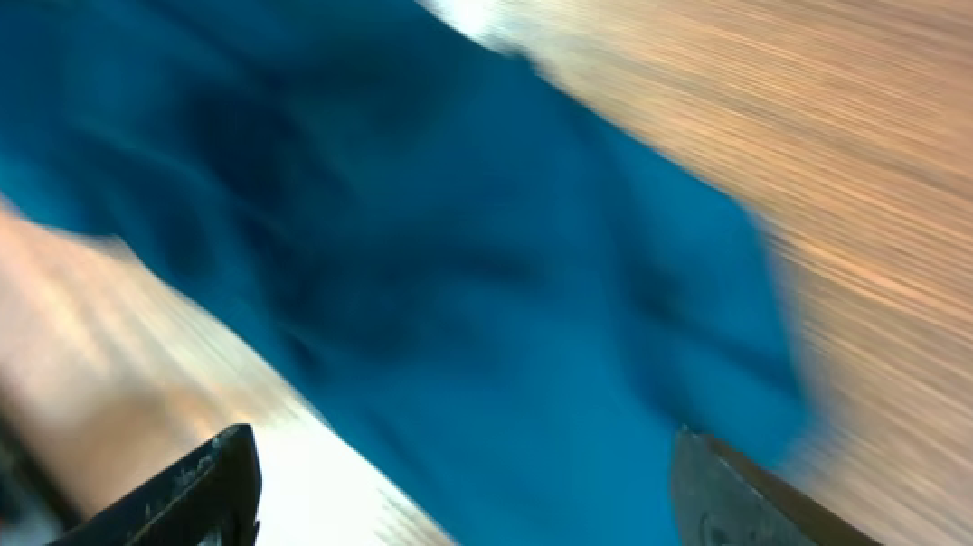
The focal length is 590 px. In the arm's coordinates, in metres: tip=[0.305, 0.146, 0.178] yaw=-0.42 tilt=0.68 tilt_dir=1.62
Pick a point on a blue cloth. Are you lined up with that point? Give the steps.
Blue cloth: at (433, 244)
Where the gripper would land, going straight down: (620, 381)
Offset right in the picture ≈ -0.097 m
Offset up in the picture ≈ 0.070 m
Picture right, in the arm's axes = (cos(yaw), sin(yaw)) = (cos(-0.42), sin(-0.42)) = (0.913, -0.408)
Picture up, in the arm's axes = (-sin(yaw), cos(yaw)) = (0.408, 0.913)
Move = offset right · picture right + offset up · picture up = -0.097 · (0.913, -0.408) + 0.070 · (0.408, 0.913) = (-0.060, 0.103) m
Target = tip + move = (0.305, 0.146) + (-0.060, 0.103) = (0.245, 0.249) m
Length of the move = √((-0.060)² + 0.103²) = 0.119 m
Lined up (within 0.02 m)? 0.119 ≥ 0.02, so no
